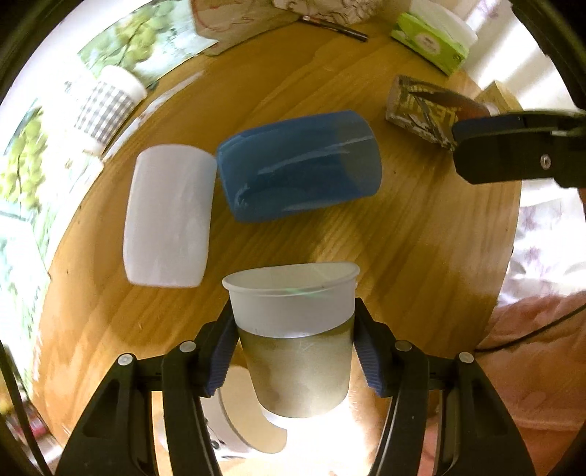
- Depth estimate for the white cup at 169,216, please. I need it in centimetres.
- 11.8 centimetres
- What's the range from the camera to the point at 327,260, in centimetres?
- 17.4 centimetres
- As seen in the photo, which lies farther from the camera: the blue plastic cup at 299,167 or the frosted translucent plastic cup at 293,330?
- the blue plastic cup
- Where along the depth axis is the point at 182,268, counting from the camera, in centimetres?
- 12.3 centimetres
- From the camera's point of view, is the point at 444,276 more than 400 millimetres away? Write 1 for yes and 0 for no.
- 0
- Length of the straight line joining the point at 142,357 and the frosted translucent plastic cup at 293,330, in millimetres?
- 165 millimetres
